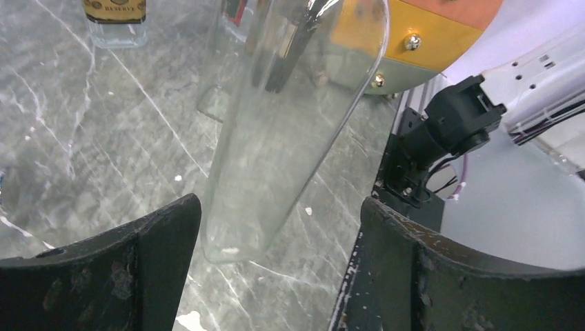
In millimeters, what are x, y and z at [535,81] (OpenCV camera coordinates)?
(285, -101, 344)

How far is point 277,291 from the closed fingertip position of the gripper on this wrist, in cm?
20.2

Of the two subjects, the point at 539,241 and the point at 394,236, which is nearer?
the point at 394,236

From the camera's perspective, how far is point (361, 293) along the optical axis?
35.0cm

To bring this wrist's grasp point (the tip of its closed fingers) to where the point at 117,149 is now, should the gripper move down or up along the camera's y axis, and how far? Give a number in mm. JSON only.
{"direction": "up", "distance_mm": 37}

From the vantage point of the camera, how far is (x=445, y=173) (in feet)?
1.690

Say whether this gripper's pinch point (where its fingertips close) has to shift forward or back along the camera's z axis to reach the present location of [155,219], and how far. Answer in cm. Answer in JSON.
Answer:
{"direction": "back", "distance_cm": 4.3}

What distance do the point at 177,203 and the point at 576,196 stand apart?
869 millimetres

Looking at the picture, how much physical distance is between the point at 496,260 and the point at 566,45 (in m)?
0.395

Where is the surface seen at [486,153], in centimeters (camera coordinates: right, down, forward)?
(39.4, -2.8, 59.6)

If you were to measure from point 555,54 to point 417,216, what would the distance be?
0.252 m

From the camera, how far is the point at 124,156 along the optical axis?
1.043 feet

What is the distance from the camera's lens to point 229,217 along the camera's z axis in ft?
0.793

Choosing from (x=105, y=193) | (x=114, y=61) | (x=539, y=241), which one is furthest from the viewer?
(x=539, y=241)

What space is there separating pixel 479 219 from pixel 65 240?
22.14 inches

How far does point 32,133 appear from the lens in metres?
0.293

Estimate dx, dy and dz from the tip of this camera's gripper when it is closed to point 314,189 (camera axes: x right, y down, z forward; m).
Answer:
(0.037, 0.012, 0.246)

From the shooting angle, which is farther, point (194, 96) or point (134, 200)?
point (194, 96)

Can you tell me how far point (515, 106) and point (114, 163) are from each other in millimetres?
463

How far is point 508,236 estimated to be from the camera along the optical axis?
498mm

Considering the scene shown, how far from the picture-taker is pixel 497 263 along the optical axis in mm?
70

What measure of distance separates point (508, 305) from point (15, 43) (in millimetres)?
471

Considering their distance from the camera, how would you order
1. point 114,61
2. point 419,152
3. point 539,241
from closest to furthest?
point 114,61, point 419,152, point 539,241

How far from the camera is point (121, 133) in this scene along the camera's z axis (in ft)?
1.076

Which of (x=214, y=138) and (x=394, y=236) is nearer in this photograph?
(x=394, y=236)

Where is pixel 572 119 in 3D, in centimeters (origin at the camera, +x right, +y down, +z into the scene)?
(57.3, -9.8, 60.2)

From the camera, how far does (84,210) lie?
0.280 meters
